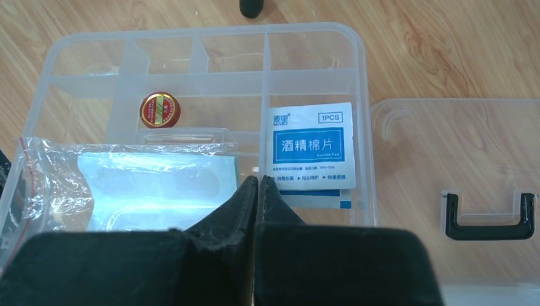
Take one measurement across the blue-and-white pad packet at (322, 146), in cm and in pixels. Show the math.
Physical size ~ 4.2 cm
Edge pixels: (267, 150), (353, 145)
Size in pixels = sqrt((353 - 267)**2 + (150 - 145)**2) = 86 px
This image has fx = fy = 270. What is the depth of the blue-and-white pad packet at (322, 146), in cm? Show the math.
Distance from the camera = focal length * physical size / size in pixels = 270 * 4.2 / 86 = 13.2 cm
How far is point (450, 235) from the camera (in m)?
0.234
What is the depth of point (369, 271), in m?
0.031
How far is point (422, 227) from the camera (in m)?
0.258
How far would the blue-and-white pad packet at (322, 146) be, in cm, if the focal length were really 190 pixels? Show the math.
Distance from the camera = focal length * physical size / size in pixels = 190 * 4.2 / 86 = 9.3 cm
